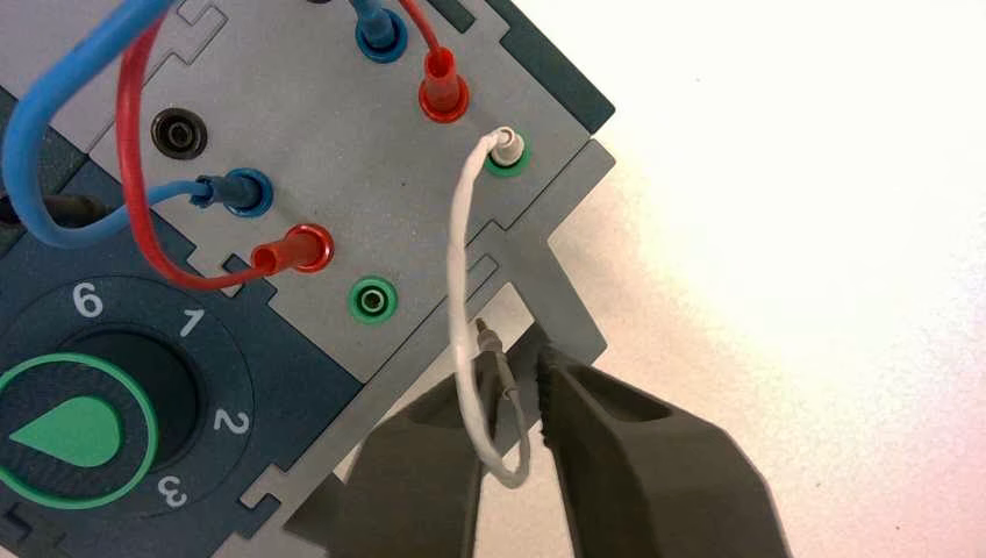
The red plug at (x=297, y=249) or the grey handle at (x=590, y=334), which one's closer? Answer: The red plug
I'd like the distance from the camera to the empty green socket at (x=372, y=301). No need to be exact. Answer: 15 cm
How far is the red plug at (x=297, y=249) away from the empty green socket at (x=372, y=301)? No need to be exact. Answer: 3 cm
